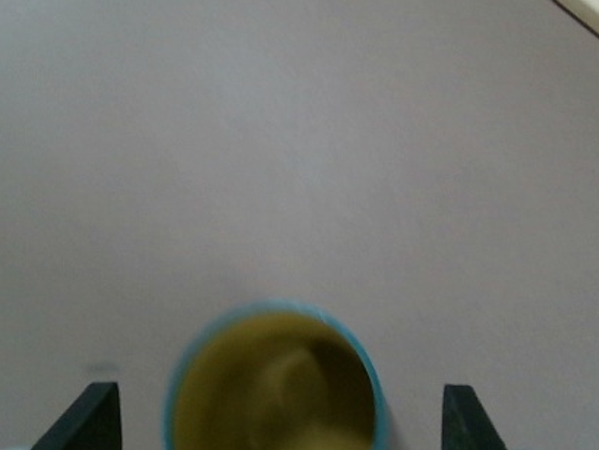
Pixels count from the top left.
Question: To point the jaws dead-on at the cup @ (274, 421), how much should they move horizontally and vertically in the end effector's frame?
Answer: left 12 mm, then down 60 mm

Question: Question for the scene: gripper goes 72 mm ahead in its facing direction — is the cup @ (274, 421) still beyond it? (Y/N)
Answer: Y

